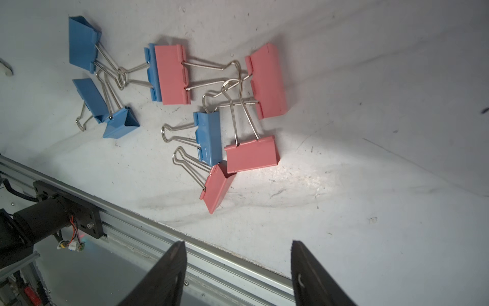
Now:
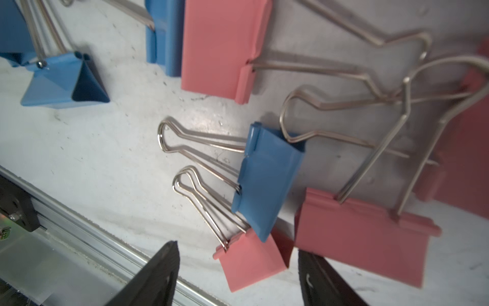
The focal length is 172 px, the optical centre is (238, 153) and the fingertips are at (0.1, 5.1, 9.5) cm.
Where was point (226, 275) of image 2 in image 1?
[207, 206]
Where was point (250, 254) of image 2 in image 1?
[214, 185]
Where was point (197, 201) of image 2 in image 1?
[186, 167]
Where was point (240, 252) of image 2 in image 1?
[210, 187]
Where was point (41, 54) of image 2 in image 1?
[110, 113]
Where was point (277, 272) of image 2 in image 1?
[227, 190]
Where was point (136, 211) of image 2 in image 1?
[158, 190]
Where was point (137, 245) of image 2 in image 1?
[162, 220]
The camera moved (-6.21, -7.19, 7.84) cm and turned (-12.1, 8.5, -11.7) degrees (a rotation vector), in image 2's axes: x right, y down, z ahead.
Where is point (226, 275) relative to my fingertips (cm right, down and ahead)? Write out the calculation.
Match in image 1: (207, 206)
Lens distortion: small
Corrected for the turn = (207, 206) rotated by (12.1, -8.5, 11.7) degrees = (175, 160)
Disparity in y = 160 - 275 = -115 px
Pixels from centre = 160 - 153 = 7 px
Depth = (focal length * move down - pixels from centre * move ahead) / disparity = (172 * (-7.19) - 7 * 7.84) / (-115) = (-1236.68 - 54.88) / (-115) = -1291.56 / (-115) = 11.2 cm
Right of the camera: about -0.8 cm
Down from the camera: about 7.5 cm
Offset = (right, down, depth) - fingertips = (-0.8, 7.5, 11.2) - (0.1, 5.1, 9.5) = (-0.9, 2.4, 1.7) cm
Would the fingertips close on that exact spot? no
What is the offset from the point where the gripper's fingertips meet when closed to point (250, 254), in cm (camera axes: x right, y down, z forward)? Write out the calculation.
Match in image 1: (214, 185)
Lens distortion: small
Corrected for the turn = (214, 185) rotated by (12.1, -8.5, 11.7) degrees = (185, 141)
Disparity in y = 141 - 254 = -113 px
Pixels from centre = 141 - 153 = -12 px
Depth = (focal length * move down - pixels from centre * move ahead) / disparity = (172 * (-7.19) - (-12) * 7.84) / (-113) = (-1236.68 - (-94.08)) / (-113) = -1142.6 / (-113) = 10.1 cm
Right of the camera: about 0.7 cm
Down from the camera: about 5.5 cm
Offset = (right, down, depth) - fingertips = (0.7, 5.5, 10.1) - (0.1, 5.1, 9.5) = (0.6, 0.4, 0.6) cm
Would the fingertips close on that exact spot? yes
